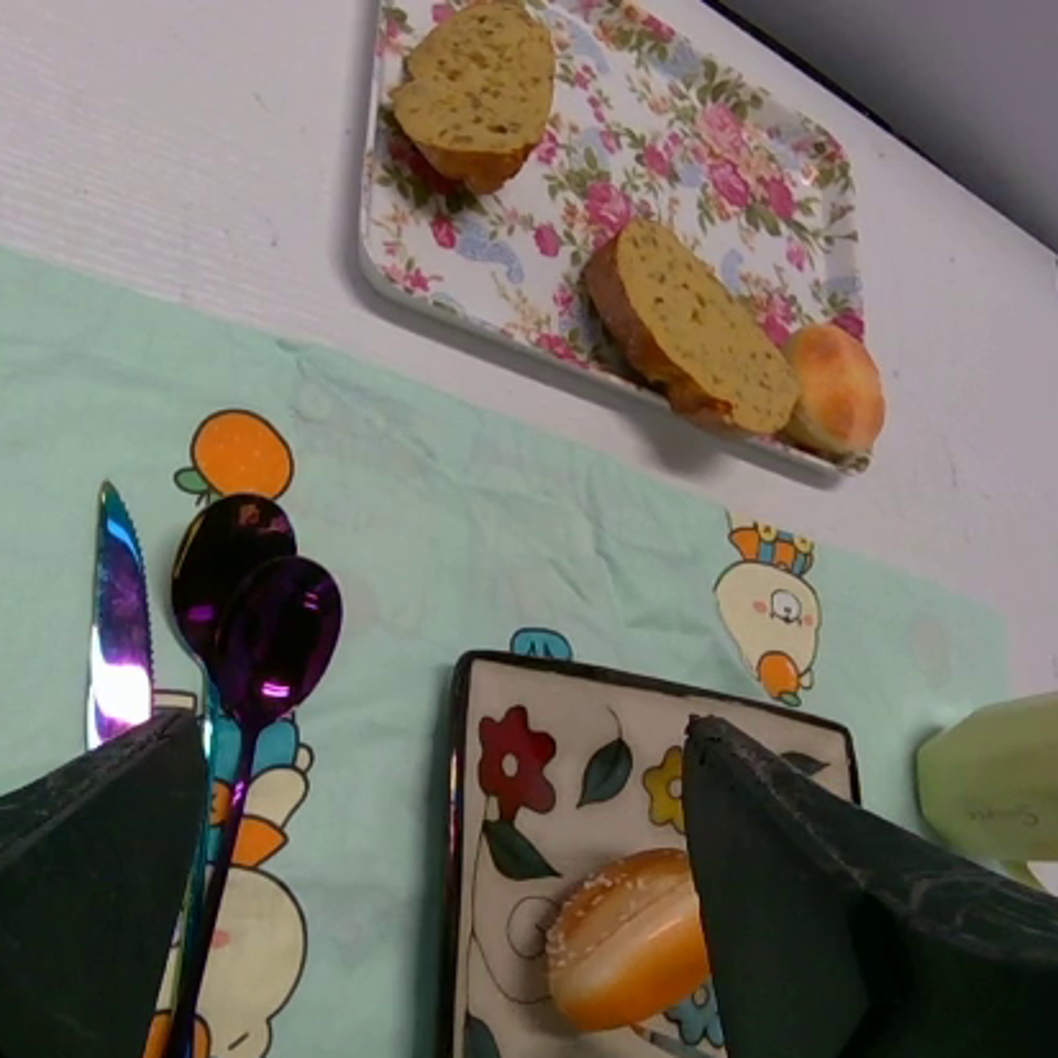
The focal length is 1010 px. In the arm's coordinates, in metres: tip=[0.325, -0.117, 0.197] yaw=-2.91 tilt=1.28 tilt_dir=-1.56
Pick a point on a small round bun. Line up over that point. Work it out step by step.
Small round bun: pixel (628, 959)
Going straight down, the gripper lands at: (106, 843)
Offset right in the picture ≈ 0.154 m
Offset up in the picture ≈ -0.032 m
Picture right, in the arm's axes = (cos(yaw), sin(yaw)) = (cos(-2.91), sin(-2.91)) = (-0.973, -0.230)
Picture up, in the arm's axes = (-sin(yaw), cos(yaw)) = (0.230, -0.973)
Move = offset right × picture right + offset up × picture up = 0.154 × (-0.973, -0.230) + (-0.032) × (0.230, -0.973) = (-0.157, -0.004) m
New position = tip + move = (0.325, -0.117) + (-0.157, -0.004) = (0.168, -0.121) m
Distance to move = √((-0.157)² + (-0.004)²) = 0.157 m
Lined up already (within 0.02 m)? 0.157 ≥ 0.02, so no
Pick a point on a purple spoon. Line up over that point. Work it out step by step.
Purple spoon: pixel (270, 654)
Going straight down, the gripper lands at: (106, 843)
Offset right in the picture ≈ 0.036 m
Offset up in the picture ≈ 0.057 m
Picture right, in the arm's axes = (cos(yaw), sin(yaw)) = (cos(-2.91), sin(-2.91)) = (-0.973, -0.230)
Picture up, in the arm's axes = (-sin(yaw), cos(yaw)) = (0.230, -0.973)
Move = offset right × picture right + offset up × picture up = 0.036 × (-0.973, -0.230) + 0.057 × (0.230, -0.973) = (-0.022, -0.064) m
New position = tip + move = (0.325, -0.117) + (-0.022, -0.064) = (0.303, -0.181) m
Distance to move = √((-0.022)² + (-0.064)²) = 0.068 m
Lined up already (within 0.02 m)? 0.068 ≥ 0.02, so no
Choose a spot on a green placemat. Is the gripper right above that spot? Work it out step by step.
Green placemat: pixel (37, 382)
Going straight down, the gripper lands at: (106, 843)
Offset right in the picture ≈ -0.039 m
Offset up in the picture ≈ 0.137 m
Picture right, in the arm's axes = (cos(yaw), sin(yaw)) = (cos(-2.91), sin(-2.91)) = (-0.973, -0.230)
Picture up, in the arm's axes = (-sin(yaw), cos(yaw)) = (0.230, -0.973)
Move = offset right × picture right + offset up × picture up = -0.039 × (-0.973, -0.230) + 0.137 × (0.230, -0.973) = (0.069, -0.124) m
New position = tip + move = (0.325, -0.117) + (0.069, -0.124) = (0.394, -0.241) m
Distance to move = √(0.069² + (-0.124)²) = 0.142 m
Lined up (within 0.02 m)? 0.142 ≥ 0.02, so no
